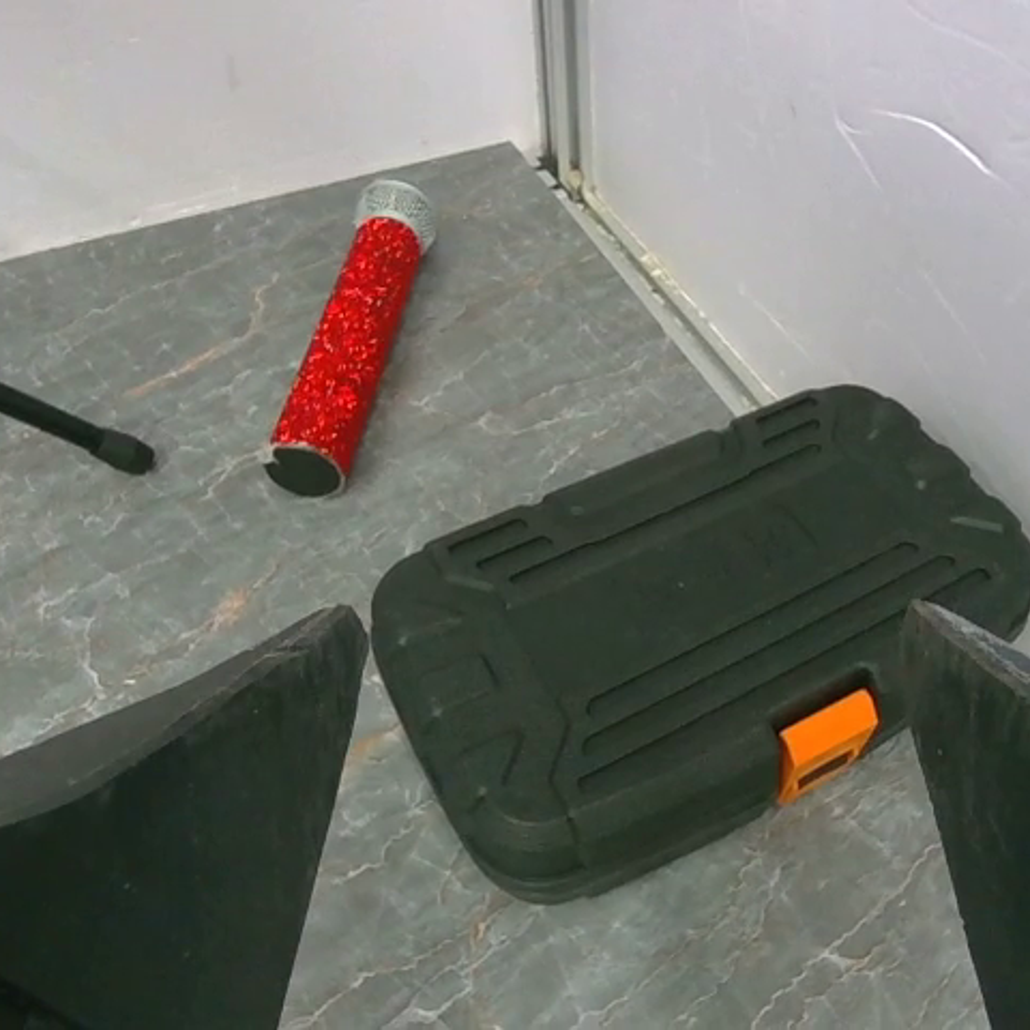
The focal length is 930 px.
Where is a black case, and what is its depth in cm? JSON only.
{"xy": [664, 610], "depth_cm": 34.0}
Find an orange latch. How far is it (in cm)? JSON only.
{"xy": [827, 739], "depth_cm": 31.1}
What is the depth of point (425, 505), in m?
0.455
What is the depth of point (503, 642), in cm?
32.8
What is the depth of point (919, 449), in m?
0.390
